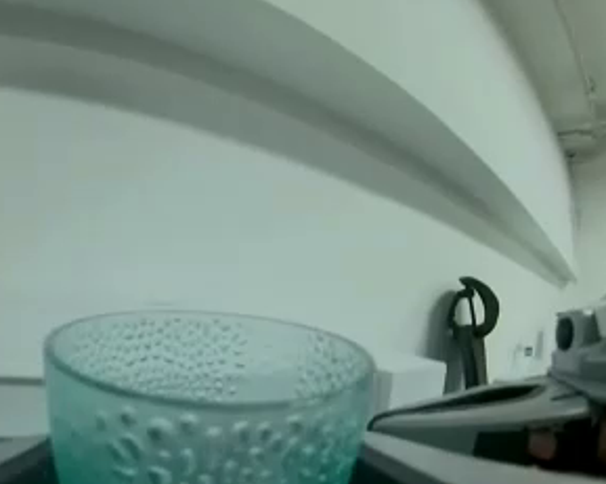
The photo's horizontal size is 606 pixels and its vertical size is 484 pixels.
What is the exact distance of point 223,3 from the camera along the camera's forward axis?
0.40 meters

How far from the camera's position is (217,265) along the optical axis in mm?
474

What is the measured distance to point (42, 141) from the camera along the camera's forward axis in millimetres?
315

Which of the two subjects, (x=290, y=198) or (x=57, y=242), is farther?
(x=290, y=198)

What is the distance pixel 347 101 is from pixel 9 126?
24.22 inches

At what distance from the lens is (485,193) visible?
119.6 cm

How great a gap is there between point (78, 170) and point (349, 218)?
0.53 meters

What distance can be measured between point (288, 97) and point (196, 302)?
44.4 cm

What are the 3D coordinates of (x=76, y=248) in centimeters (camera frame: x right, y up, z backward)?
(-28.3, -0.2, -33.3)

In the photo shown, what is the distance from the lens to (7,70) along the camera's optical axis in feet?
0.93

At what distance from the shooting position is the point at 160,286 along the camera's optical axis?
1.336 ft

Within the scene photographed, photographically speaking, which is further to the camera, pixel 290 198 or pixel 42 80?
pixel 290 198

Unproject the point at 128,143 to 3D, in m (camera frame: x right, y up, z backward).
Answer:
(-0.238, 0.149, -0.398)

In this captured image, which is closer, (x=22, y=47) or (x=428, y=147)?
(x=22, y=47)

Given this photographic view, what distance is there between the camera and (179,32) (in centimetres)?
44.1

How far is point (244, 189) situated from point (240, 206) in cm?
3.1

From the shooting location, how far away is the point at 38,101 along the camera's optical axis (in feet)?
1.03

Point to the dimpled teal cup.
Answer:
(206, 478)
